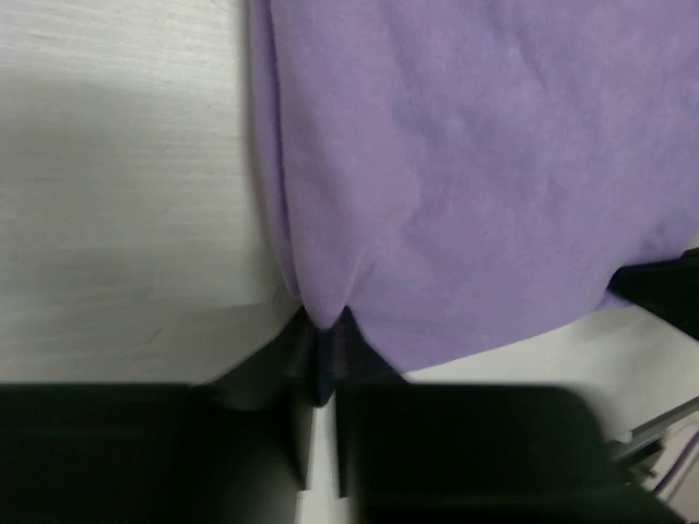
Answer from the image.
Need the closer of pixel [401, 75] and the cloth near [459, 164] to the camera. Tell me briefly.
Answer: Pretty sure it's pixel [401, 75].
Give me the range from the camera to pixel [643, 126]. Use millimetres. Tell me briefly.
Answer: It's 193 millimetres away.
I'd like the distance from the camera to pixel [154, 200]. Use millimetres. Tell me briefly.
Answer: 110 millimetres, roughly.
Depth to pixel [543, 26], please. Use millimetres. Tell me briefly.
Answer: Maybe 139 millimetres.
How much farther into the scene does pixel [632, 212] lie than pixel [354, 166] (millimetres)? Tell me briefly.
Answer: Roughly 91 millimetres.
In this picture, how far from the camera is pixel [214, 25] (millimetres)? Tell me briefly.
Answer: Maybe 100 millimetres.
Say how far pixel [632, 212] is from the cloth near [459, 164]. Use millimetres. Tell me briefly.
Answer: 127 millimetres or so.
